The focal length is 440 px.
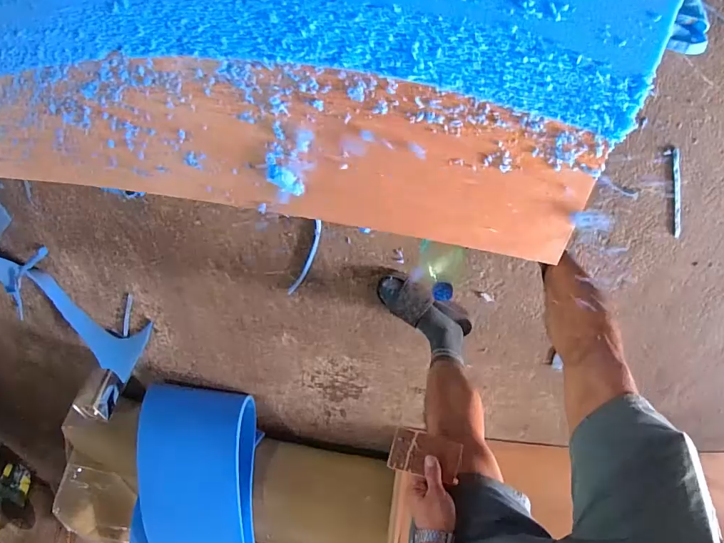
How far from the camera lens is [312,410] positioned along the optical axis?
1422 millimetres

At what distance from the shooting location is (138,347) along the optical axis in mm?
1338

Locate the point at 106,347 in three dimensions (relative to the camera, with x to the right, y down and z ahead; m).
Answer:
(-0.938, 0.252, 1.371)

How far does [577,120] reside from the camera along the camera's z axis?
34.9 centimetres

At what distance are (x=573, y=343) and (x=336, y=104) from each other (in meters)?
0.439

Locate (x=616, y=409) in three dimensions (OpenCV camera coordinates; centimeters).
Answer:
(28.6, 15.9, 42.2)

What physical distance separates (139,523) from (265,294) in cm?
98.9

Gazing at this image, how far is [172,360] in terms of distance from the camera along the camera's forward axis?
138.7 centimetres

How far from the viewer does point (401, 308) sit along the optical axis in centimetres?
98.4

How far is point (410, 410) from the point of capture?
1.317 m

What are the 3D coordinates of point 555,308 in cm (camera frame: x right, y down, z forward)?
(29.4, 5.6, 62.0)

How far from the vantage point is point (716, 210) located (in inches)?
28.37

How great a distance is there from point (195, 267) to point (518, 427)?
1.113m

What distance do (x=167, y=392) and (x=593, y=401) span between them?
1.362 metres

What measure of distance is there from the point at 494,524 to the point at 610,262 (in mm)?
654

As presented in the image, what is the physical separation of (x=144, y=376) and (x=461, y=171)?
153.1 centimetres

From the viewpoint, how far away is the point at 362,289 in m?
1.040

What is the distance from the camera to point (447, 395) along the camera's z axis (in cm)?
77.4
